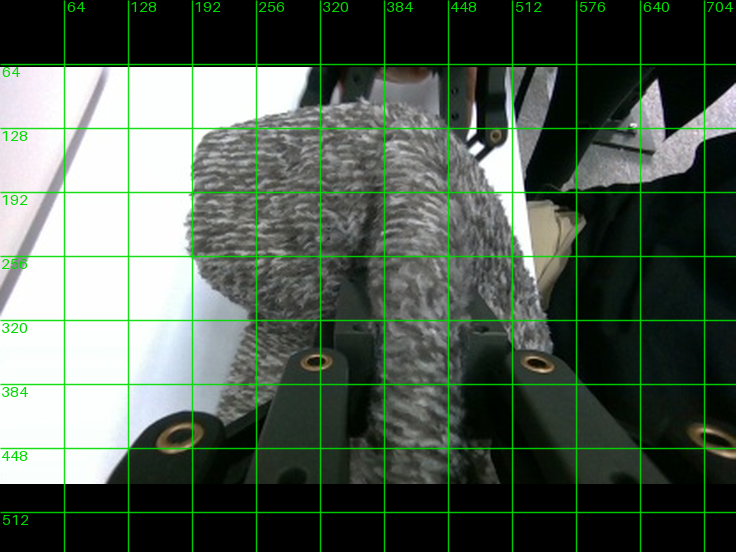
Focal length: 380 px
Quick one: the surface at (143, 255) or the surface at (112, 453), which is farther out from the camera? surface at (143, 255)
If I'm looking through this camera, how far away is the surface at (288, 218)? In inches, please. 3.8
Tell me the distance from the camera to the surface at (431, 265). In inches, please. 3.1
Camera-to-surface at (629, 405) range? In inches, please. 9.8
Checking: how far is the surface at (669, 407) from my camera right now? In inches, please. 9.5
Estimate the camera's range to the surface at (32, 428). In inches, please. 6.7
